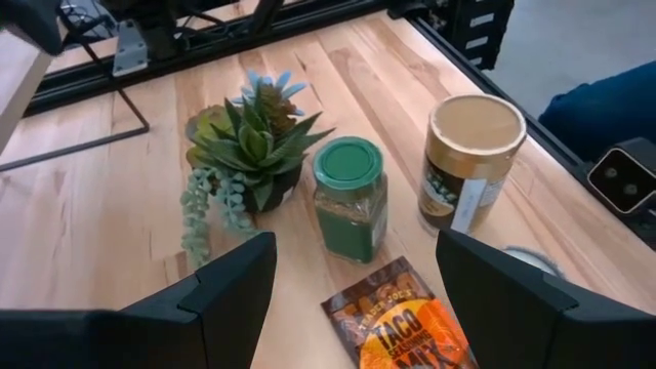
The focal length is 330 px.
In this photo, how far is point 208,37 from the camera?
0.516m

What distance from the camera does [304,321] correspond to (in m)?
0.259

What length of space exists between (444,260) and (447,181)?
0.449ft

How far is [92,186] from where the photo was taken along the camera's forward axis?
378 millimetres

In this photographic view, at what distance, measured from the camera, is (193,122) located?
0.297 meters

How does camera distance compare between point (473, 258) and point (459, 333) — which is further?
point (459, 333)

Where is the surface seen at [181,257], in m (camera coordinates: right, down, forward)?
(-0.139, 0.065, 0.309)

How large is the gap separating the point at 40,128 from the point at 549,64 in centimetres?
190.6

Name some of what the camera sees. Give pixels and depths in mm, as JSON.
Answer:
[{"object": "packet", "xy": [410, 328], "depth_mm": 240}, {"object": "tan-top jar", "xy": [472, 158], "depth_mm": 203}, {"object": "green-top jar", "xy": [349, 198], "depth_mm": 210}, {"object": "potted plant", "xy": [251, 145], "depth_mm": 247}]

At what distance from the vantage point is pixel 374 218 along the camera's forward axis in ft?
0.762

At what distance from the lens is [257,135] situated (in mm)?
240

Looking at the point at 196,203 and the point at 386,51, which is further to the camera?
the point at 386,51

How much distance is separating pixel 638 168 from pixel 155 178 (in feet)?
1.464

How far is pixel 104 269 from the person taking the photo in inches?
12.26

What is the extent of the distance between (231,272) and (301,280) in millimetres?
214

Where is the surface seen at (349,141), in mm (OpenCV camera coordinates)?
(12, -30, 220)

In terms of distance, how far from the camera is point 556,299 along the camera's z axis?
0.199ft

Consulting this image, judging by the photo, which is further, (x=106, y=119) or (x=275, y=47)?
(x=275, y=47)
